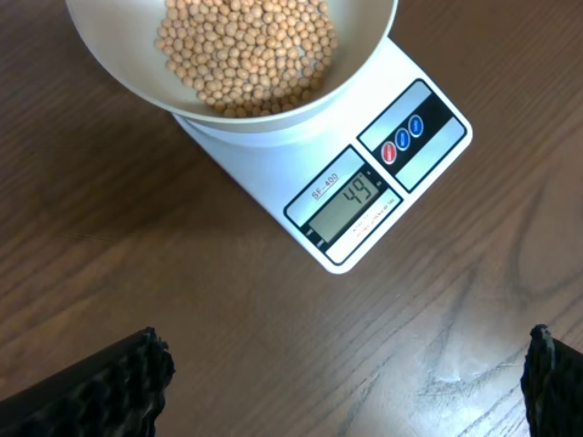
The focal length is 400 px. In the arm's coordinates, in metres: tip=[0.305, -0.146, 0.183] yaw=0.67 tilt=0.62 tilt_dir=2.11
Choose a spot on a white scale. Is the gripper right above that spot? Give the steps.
White scale: at (338, 183)
Spot straight below the gripper: (323, 308)
Gap right in the picture ≈ 0.008 m
Gap up in the picture ≈ 0.086 m
Picture right, in the arm's axes = (cos(yaw), sin(yaw)) = (cos(0.67), sin(0.67)) = (0.784, 0.621)
Picture up, in the arm's axes = (-sin(yaw), cos(yaw)) = (-0.621, 0.784)
Move = gap right × picture right + gap up × picture up = 0.008 × (0.784, 0.621) + 0.086 × (-0.621, 0.784) = (-0.047, 0.072) m
New position = tip + move = (0.305, -0.146) + (-0.047, 0.072) = (0.258, -0.074) m
Distance to move = √((-0.047)² + 0.072²) = 0.086 m
Lined up (within 0.02 m)? 0.086 ≥ 0.02, so no
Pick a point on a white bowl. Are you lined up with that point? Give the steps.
White bowl: at (117, 23)
Spot straight below the gripper: (323, 308)
Gap right in the picture ≈ -0.122 m
Gap up in the picture ≈ 0.159 m
Picture right, in the arm's axes = (cos(yaw), sin(yaw)) = (cos(0.67), sin(0.67)) = (0.784, 0.621)
Picture up, in the arm's axes = (-sin(yaw), cos(yaw)) = (-0.621, 0.784)
Move = gap right × picture right + gap up × picture up = -0.122 × (0.784, 0.621) + 0.159 × (-0.621, 0.784) = (-0.194, 0.049) m
New position = tip + move = (0.305, -0.146) + (-0.194, 0.049) = (0.111, -0.097) m
Distance to move = √((-0.194)² + 0.049²) = 0.200 m
Lined up (within 0.02 m)? 0.200 ≥ 0.02, so no
